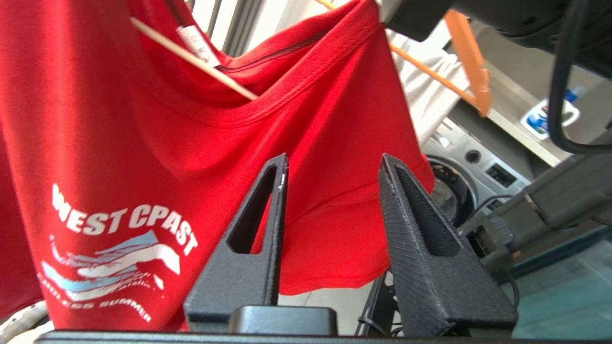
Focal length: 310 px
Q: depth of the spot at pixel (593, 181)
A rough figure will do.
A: Around 330 mm.
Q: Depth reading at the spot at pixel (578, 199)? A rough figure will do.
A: Around 342 mm.
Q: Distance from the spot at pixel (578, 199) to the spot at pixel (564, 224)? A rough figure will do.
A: Around 35 mm.
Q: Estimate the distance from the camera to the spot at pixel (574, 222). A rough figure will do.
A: Around 358 mm.
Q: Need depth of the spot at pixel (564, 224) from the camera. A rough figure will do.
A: Around 360 mm.
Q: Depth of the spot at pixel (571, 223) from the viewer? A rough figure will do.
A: Around 356 mm.
